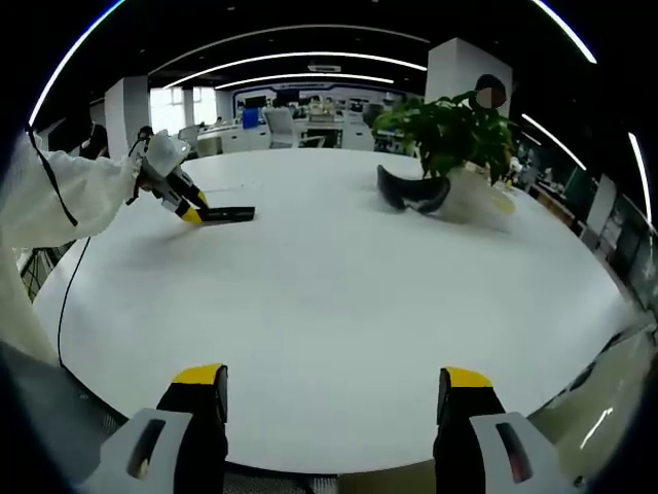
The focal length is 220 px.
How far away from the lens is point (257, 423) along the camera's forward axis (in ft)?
0.47

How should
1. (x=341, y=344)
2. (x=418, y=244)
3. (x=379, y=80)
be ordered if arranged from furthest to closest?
(x=379, y=80), (x=418, y=244), (x=341, y=344)

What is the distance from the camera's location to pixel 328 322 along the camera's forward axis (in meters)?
0.23

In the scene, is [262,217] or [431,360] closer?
[431,360]

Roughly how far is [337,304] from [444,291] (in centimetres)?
15.3

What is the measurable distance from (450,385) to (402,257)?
26.4 cm

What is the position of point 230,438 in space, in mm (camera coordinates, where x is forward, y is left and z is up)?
(127, 87, -150)

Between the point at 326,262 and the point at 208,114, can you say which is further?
the point at 208,114

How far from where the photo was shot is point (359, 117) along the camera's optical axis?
273.4 cm

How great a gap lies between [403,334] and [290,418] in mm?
146

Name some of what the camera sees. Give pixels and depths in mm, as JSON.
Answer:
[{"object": "potted green plant", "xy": [447, 129], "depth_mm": 344}, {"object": "table", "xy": [339, 298], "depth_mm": 260}, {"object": "dark curved headset", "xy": [412, 192], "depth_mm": 466}]

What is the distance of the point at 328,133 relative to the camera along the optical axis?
227.8 cm

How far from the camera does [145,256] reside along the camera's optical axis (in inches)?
12.02

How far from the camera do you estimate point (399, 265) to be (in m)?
0.31

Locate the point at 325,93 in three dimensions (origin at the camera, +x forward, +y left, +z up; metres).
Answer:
(3.904, 0.131, 4.016)

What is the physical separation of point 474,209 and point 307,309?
44.9 cm

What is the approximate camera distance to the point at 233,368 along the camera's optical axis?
182 millimetres

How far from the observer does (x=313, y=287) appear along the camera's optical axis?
10.77 inches
